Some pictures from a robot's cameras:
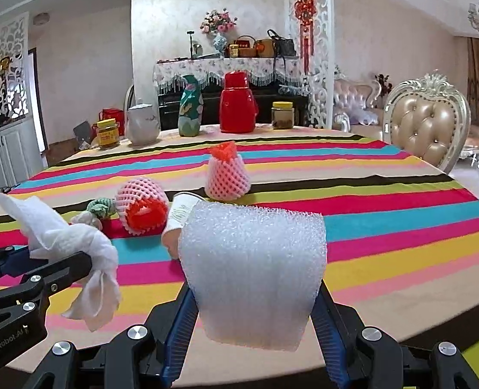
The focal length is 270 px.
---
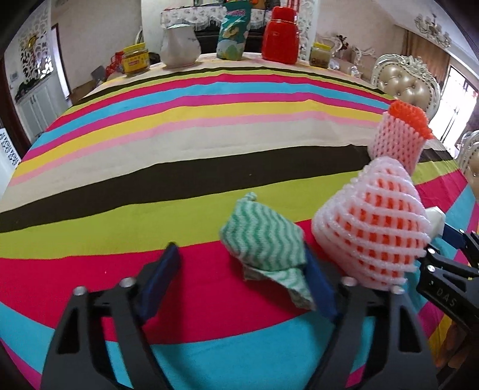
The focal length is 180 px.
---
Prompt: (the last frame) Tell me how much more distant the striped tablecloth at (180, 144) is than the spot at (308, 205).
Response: 1.6 in.

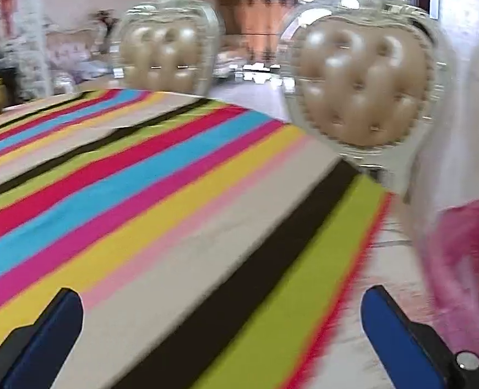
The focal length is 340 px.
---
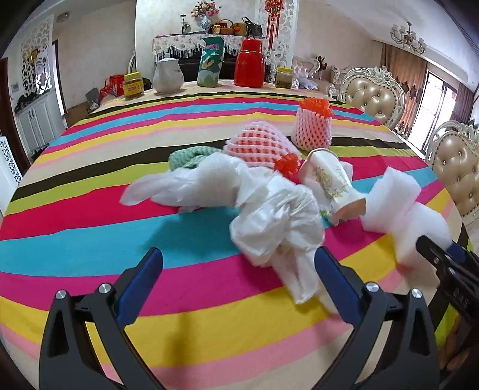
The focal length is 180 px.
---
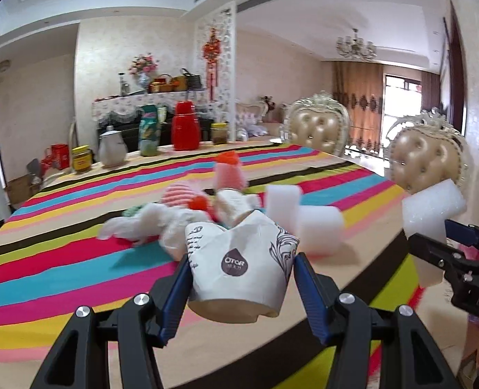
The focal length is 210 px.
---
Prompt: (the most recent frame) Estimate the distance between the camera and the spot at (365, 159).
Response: Approximately 169.0 in.

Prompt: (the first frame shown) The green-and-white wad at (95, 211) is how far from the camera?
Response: Roughly 14.4 in from the viewpoint.

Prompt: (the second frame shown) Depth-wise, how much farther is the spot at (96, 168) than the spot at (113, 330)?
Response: The spot at (96, 168) is farther by 3.5 in.

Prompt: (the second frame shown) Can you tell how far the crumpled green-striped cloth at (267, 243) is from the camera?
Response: Maybe 3.5 in.

